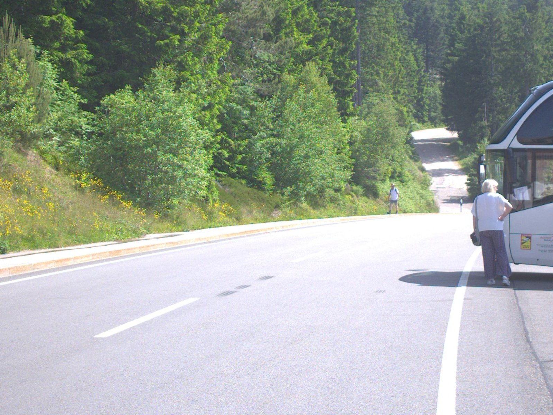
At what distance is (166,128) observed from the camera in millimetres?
38390

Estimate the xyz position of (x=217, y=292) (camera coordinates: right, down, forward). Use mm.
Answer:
(-816, 1176, 16561)

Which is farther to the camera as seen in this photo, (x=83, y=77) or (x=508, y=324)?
(x=83, y=77)

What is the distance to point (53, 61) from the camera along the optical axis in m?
37.9

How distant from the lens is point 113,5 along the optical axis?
5084cm

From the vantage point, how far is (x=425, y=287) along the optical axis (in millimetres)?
17932

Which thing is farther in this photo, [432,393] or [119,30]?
[119,30]

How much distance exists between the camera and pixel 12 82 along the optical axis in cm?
3200

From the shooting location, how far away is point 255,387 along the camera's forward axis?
8.92 m

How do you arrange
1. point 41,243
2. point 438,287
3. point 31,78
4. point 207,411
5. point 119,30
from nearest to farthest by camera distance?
point 207,411, point 438,287, point 41,243, point 31,78, point 119,30

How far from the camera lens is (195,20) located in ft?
150

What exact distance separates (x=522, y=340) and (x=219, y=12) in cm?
3853

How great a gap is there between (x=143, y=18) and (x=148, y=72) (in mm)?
2416

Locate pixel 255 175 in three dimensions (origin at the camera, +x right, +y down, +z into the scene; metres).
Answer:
(-0.99, -1.47, 55.71)

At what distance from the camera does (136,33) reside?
152 feet

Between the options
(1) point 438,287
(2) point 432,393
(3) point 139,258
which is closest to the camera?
(2) point 432,393

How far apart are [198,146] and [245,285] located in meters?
21.6

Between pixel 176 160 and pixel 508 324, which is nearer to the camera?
pixel 508 324

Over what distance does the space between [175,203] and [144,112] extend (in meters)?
3.30

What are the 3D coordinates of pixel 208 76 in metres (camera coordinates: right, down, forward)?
(-2.57, -4.91, 44.95)

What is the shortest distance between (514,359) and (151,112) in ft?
95.0

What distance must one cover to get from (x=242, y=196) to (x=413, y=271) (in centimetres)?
2966

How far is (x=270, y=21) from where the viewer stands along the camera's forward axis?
192ft
